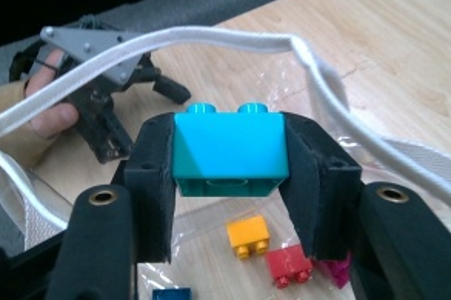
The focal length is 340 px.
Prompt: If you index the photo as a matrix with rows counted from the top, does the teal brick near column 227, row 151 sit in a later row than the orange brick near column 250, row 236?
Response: No

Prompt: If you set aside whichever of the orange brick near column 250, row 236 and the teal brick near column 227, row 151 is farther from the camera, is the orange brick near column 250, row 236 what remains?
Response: No

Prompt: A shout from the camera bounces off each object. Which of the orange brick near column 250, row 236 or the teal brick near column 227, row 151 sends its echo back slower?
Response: The orange brick

